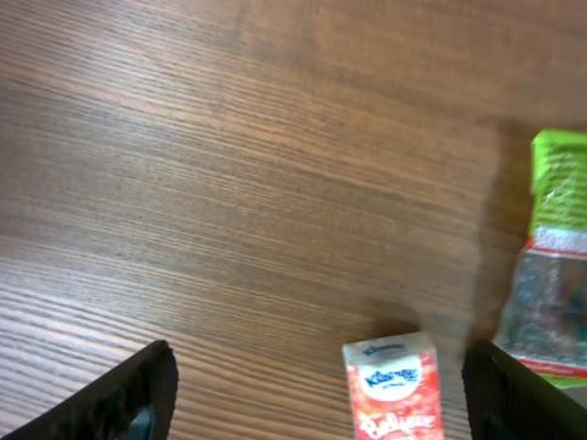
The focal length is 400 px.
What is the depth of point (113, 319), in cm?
24.9
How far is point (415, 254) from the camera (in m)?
0.245
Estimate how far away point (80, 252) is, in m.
0.241
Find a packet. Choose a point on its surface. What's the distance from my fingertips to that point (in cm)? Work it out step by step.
Where the fingertips would meet: pixel (318, 361), depth: about 9.5 cm
Packet: pixel (390, 362), depth: about 22.8 cm
Ahead = object depth - fingertip depth = 22.8 - 9.5 = 13.3 cm
Right of the fingertips: about 4.0 cm
Down from the fingertips: about 4.8 cm
Total distance = sqrt(ahead^2 + right^2 + down^2) = sqrt(13.3^2 + 4.0^2 + 4.8^2) = 14.7 cm
